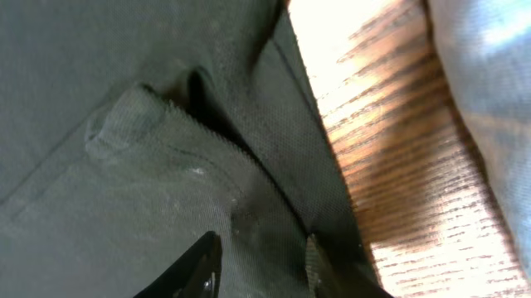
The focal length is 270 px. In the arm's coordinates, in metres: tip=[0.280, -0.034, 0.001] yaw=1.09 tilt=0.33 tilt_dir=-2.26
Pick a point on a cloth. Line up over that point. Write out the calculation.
Cloth: pixel (482, 28)
Going straight down, the gripper lands at: (267, 237)
Error right in the picture ≈ 0.044 m
Error up in the picture ≈ 0.069 m
Picture right, in the arm's axes = (cos(yaw), sin(yaw)) = (cos(1.09), sin(1.09)) = (0.462, 0.887)
Picture up, in the arm's axes = (-sin(yaw), cos(yaw)) = (-0.887, 0.462)
Move = error right · picture right + error up · picture up = 0.044 · (0.462, 0.887) + 0.069 · (-0.887, 0.462) = (-0.041, 0.071) m
New position = tip + move = (0.280, -0.034) + (-0.041, 0.071) = (0.239, 0.037) m
Length of the move = √((-0.041)² + 0.071²) = 0.082 m
Already lined up (within 0.02 m)? 0.082 ≥ 0.02, so no
